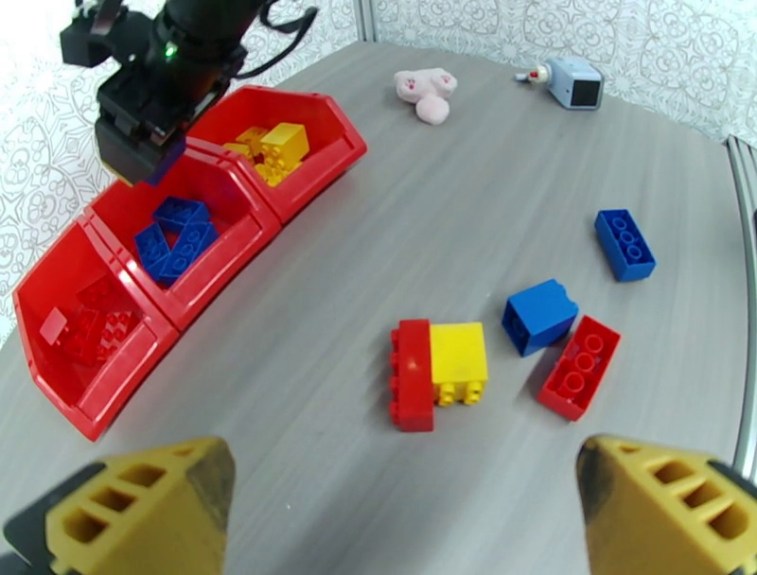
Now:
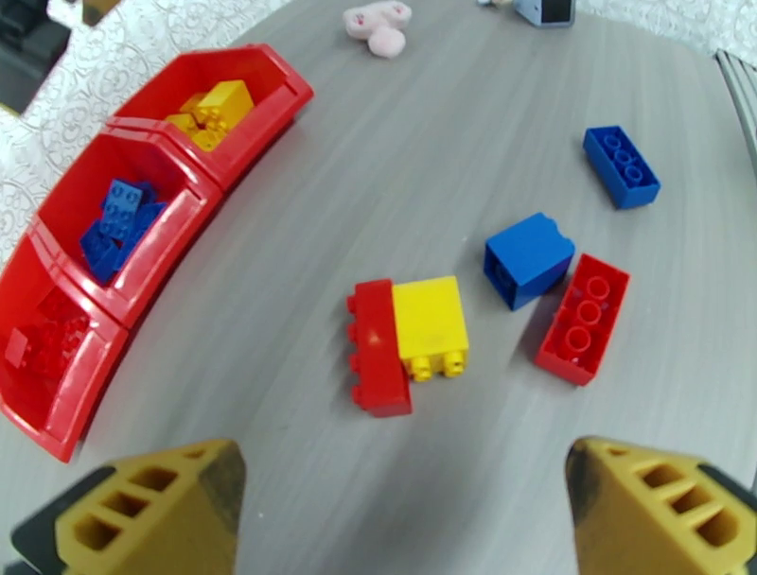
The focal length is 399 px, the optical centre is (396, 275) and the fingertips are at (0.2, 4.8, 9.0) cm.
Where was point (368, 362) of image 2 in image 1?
[405, 384]
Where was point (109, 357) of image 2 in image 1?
[156, 352]
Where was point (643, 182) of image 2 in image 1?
[642, 259]
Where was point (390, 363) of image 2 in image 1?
[423, 386]
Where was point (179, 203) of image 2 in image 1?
[241, 227]
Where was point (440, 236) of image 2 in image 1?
[468, 290]
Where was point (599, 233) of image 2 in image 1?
[600, 299]
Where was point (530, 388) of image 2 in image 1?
[531, 420]
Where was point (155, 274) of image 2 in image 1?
[212, 286]
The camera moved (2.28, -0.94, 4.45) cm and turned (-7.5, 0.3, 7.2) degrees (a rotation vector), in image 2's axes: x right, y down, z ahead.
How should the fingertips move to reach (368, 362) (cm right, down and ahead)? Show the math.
Match in image 1: (405, 384)
Lens distortion: small
With the camera's turn undone = (405, 384) rotated by (7.5, -0.3, -7.2) degrees = (413, 328)
Parallax in x = 413 - 368 = 45 px
Pixels from centre = 413 - 396 = 17 px
Depth = (focal length · move right - pixels from centre · move ahead) / parallax = (399 · 2.28 - 17 · 4.45) / 45 = (909.72 - 75.65) / 45 = 834.07 / 45 = 18.5 cm
Right of the camera = (x - centre x) · depth / focal length = (368 - 396) · 18.5 / 399 = -1.3 cm
Down from the camera = (y - centre y) · depth / focal length = (362 - 275) · 18.5 / 399 = 4.0 cm
Offset = (right, down, depth) - fingertips = (-1.3, 4.0, 18.5) - (0.2, 4.8, 9.0) = (-1.5, -0.8, 9.5) cm
Between the fingers? no
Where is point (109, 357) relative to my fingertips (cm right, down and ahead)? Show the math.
Match in image 1: (156, 352)
Lens distortion: too large to triangulate
Depth by eye ≈ 20.6 cm
Right of the camera ≈ -19.4 cm
Down from the camera ≈ 5.6 cm
Offset = (right, down, depth) - fingertips = (-19.4, 5.6, 20.6) - (0.2, 4.8, 9.0) = (-19.6, 0.8, 11.6) cm
Between the fingers? no
